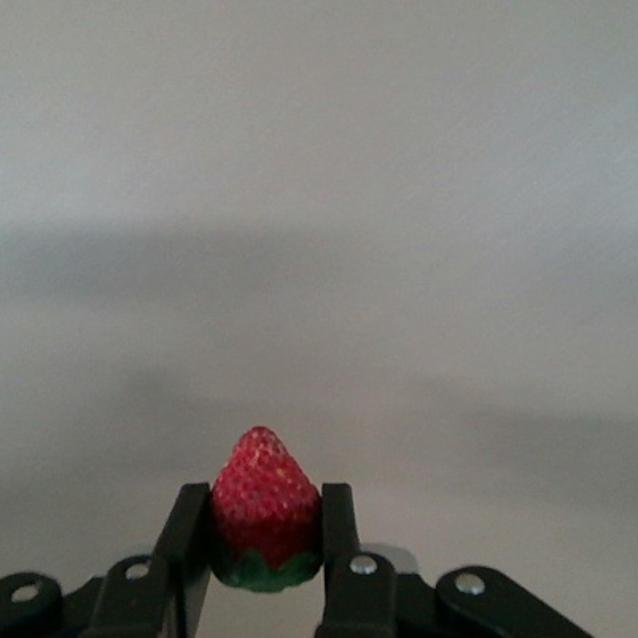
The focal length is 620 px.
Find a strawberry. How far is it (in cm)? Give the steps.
Pixel: (264, 503)
Edge pixels: (265, 427), (265, 592)
Size in pixels = 592 - 427 = 165 px
True size ≈ 4.0 cm
Depth = focal length × true size / size in pixels = 620 × 4.0 / 165 = 15.0 cm
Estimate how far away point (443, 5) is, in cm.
23.3
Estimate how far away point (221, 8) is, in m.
0.242
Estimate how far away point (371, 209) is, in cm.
24.5
